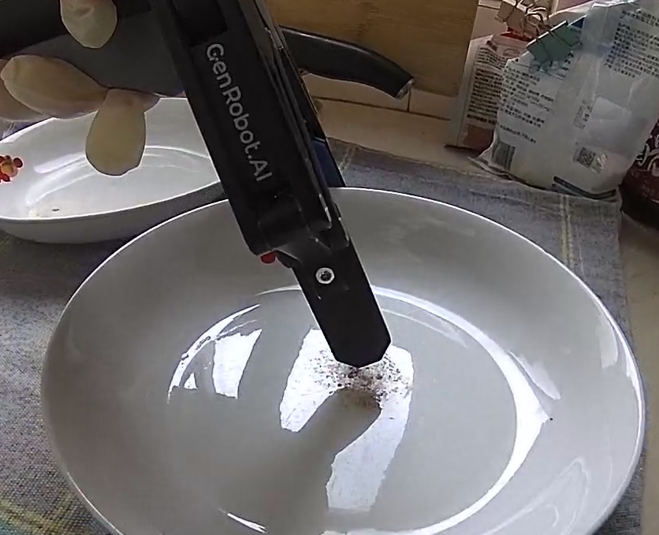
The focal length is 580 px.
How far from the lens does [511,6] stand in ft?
1.282

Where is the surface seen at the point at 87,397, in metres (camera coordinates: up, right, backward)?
(-0.032, -0.064, -0.142)

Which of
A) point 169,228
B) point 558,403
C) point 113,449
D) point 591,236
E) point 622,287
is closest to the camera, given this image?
point 113,449

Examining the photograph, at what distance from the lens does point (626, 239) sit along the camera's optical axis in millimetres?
339

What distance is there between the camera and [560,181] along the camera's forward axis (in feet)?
1.169

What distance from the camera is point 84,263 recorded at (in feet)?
0.904

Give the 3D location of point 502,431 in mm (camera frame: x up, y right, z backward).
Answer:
(-46, 50, -160)

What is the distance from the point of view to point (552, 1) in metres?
0.443

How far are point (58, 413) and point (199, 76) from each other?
0.084 m

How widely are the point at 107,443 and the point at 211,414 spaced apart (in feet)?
0.124

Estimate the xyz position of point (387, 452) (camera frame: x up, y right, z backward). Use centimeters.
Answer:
(-5.1, 1.6, -15.8)

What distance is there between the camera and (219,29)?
12.9cm

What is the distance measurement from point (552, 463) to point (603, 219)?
23.4 centimetres

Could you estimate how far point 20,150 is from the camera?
0.348 metres

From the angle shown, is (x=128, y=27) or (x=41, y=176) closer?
(x=128, y=27)

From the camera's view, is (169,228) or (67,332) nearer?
(67,332)

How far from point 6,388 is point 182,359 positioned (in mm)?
85

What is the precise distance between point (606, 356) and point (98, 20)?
177mm

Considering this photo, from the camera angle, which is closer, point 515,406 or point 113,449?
point 113,449

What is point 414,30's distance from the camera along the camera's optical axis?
0.380 meters

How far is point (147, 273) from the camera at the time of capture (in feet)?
0.605

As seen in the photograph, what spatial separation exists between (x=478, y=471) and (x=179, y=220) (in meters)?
0.124

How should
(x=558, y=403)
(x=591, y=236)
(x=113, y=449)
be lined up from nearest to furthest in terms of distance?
1. (x=113, y=449)
2. (x=558, y=403)
3. (x=591, y=236)
